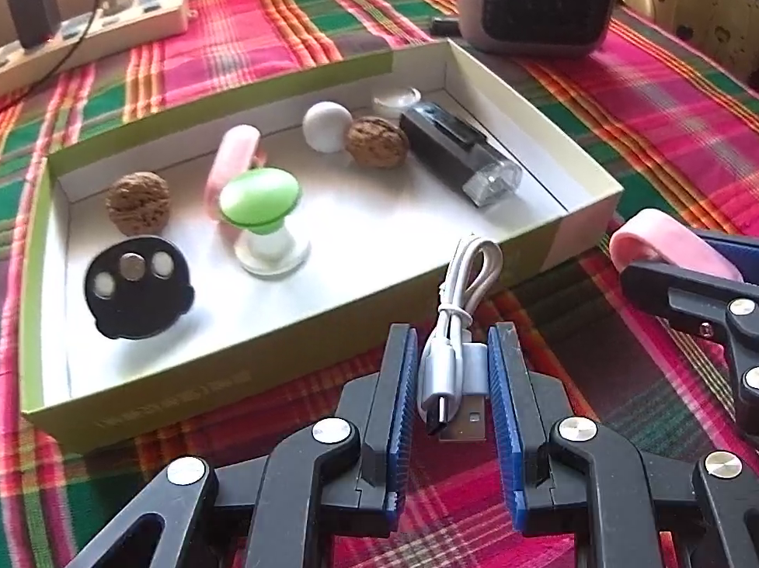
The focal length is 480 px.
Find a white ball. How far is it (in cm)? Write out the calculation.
Location: (326, 123)
Opposite edges: (318, 151), (332, 102)
Size in the image = sqrt((332 - 318)**2 + (151 - 102)**2) = 51 px
Actual size ~ 2.6 cm
Depth = focal length * actual size / size in the image = 480 * 2.6 / 51 = 24.5 cm
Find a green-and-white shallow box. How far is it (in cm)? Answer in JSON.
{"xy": [382, 232], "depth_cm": 21.1}
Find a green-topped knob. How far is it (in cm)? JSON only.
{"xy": [257, 201], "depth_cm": 17.3}
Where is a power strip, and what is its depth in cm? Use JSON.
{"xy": [167, 19], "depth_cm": 33.5}
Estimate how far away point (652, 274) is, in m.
0.14
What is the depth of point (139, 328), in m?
0.15
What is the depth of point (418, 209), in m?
0.22
